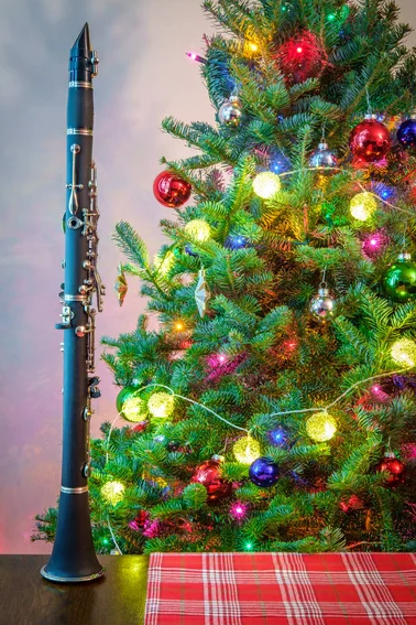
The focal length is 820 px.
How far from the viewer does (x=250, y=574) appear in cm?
132

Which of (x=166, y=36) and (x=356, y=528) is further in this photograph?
(x=166, y=36)

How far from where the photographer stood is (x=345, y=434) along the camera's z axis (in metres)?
1.58

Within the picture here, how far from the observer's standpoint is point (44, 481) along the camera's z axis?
2495 millimetres

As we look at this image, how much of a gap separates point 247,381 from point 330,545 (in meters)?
0.36

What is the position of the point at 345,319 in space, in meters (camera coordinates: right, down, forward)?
(0.26, 0.01, 1.56)

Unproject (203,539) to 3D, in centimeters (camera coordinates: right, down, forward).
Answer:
(-1, 45, 161)

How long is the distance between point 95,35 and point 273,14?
34.5 inches

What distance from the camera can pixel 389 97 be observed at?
5.60 feet

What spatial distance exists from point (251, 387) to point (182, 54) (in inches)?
47.4

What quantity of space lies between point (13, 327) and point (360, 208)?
1236 millimetres

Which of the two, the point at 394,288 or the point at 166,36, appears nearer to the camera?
the point at 394,288

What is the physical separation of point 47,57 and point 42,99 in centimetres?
12

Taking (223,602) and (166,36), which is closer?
(223,602)

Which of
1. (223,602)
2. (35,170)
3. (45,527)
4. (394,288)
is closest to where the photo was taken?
(223,602)

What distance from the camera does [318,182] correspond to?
165 centimetres

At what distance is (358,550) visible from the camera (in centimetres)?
159

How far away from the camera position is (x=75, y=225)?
1.38m

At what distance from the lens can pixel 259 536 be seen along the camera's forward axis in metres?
1.53

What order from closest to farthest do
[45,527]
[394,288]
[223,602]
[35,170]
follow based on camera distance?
1. [223,602]
2. [394,288]
3. [45,527]
4. [35,170]

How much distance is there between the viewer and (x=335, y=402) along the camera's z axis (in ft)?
5.02

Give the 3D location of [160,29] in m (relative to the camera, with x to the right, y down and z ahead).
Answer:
(-0.14, -0.83, 2.41)

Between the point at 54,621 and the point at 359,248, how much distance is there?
0.86m
